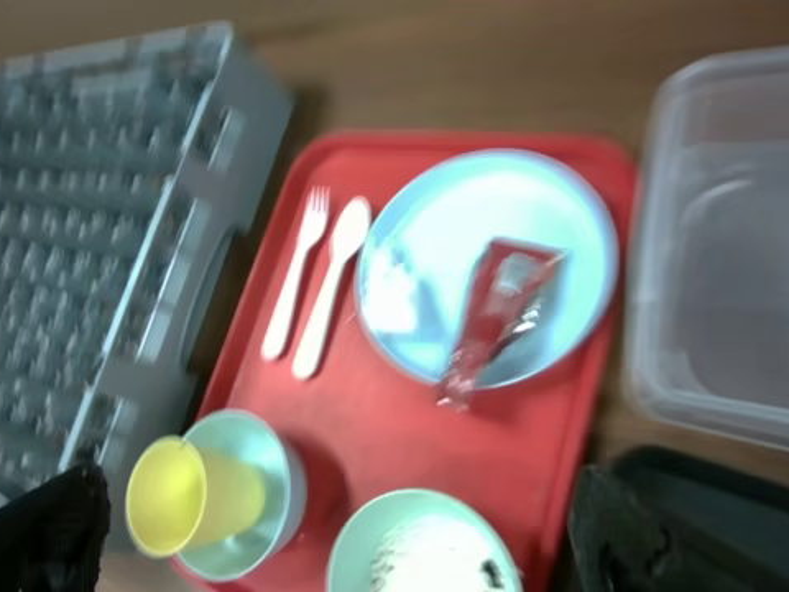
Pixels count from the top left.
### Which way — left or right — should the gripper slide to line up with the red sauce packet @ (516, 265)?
right

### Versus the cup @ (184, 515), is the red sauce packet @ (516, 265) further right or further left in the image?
right

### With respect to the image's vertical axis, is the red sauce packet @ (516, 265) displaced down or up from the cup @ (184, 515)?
up

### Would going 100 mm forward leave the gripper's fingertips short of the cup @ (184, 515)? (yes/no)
yes

